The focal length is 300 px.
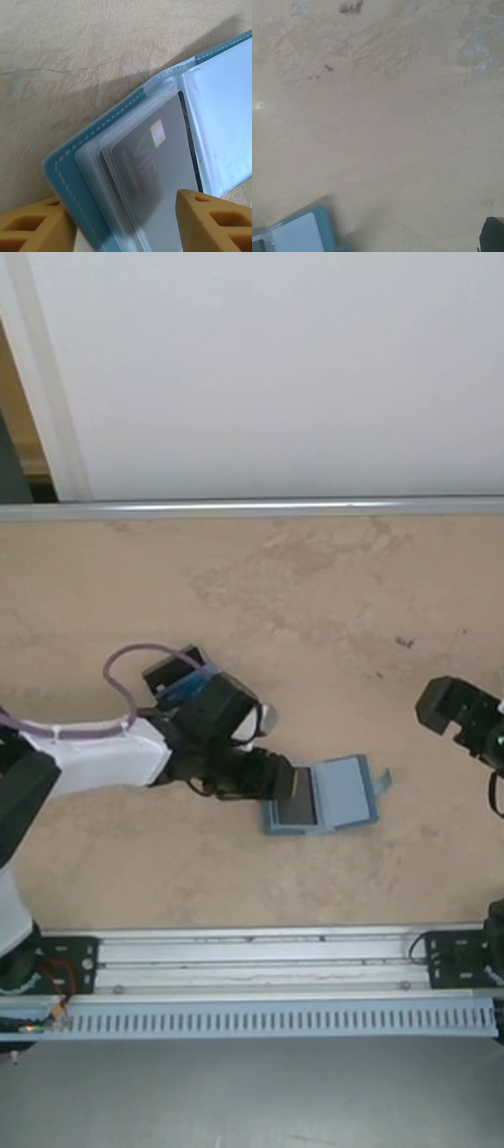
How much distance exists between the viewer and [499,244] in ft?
0.302

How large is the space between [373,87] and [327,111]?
0.185ft

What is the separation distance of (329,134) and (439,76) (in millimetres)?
123

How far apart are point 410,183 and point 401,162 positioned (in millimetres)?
22

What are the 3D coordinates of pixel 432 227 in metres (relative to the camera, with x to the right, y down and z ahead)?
(0.045, 0.085, 0.262)

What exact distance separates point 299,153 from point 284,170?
0.026 m

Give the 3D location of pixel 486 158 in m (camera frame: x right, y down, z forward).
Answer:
(0.087, 0.026, 0.261)

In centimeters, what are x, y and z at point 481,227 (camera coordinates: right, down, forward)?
(8.1, 8.0, 25.1)

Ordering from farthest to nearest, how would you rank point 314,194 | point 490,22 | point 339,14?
point 339,14, point 314,194, point 490,22

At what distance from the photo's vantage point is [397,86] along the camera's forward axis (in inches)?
11.80

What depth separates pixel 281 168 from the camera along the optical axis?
1.062 feet

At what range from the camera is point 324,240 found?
0.284 m

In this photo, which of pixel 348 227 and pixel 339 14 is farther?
pixel 339 14

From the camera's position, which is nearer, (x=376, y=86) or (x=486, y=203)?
(x=486, y=203)

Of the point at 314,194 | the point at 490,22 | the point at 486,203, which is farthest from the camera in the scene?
the point at 314,194

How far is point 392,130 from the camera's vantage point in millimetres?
292

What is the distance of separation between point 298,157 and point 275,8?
20.6cm

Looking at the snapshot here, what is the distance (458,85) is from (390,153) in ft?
0.283

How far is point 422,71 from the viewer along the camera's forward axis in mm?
295

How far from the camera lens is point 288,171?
0.319 m

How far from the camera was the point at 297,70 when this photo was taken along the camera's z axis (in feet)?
1.132

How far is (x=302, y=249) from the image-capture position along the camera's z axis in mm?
289

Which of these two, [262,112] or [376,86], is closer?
[376,86]
